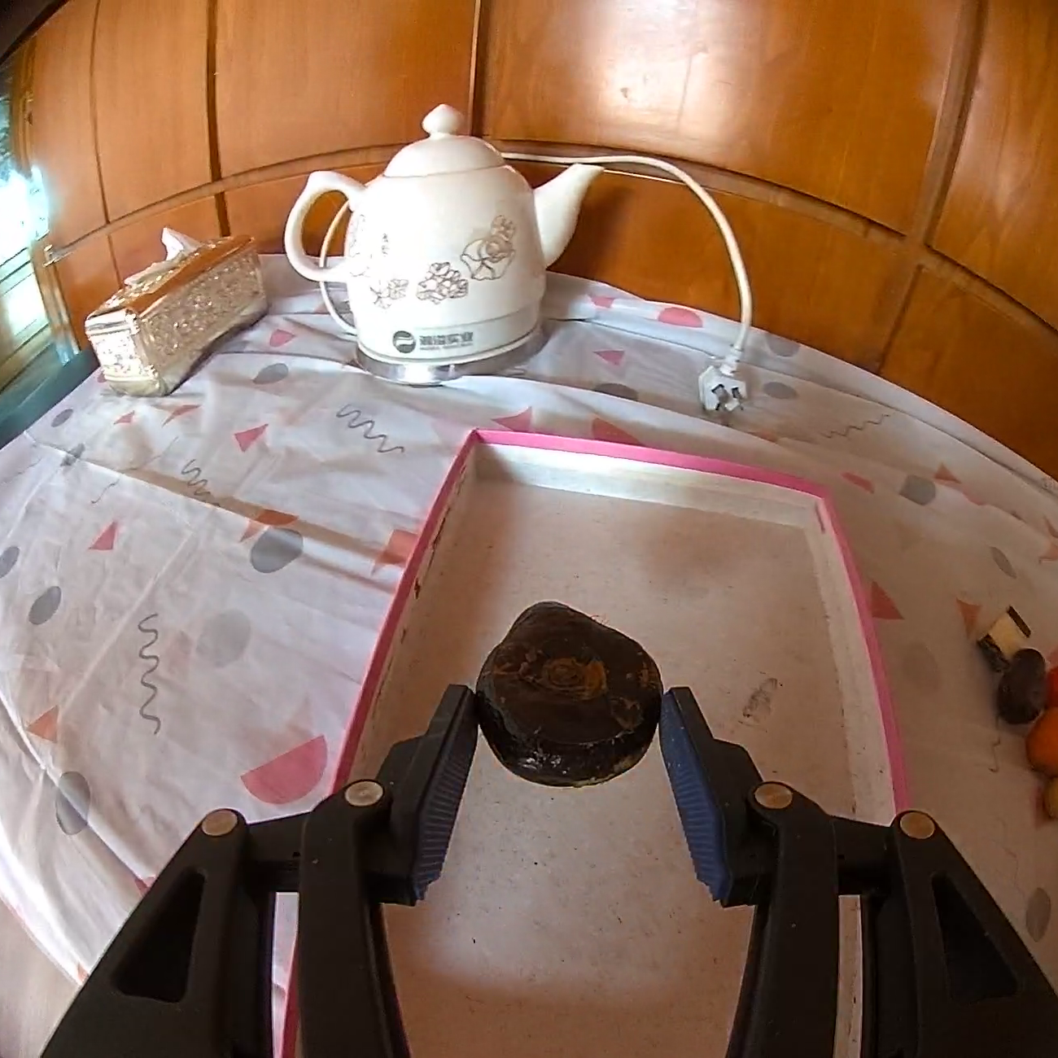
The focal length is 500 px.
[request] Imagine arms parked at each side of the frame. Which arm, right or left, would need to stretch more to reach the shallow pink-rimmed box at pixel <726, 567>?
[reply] Left.
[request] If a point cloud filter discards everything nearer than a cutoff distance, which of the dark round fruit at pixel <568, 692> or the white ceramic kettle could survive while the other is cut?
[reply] The white ceramic kettle.
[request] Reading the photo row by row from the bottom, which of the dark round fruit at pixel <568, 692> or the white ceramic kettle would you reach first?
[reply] The dark round fruit.
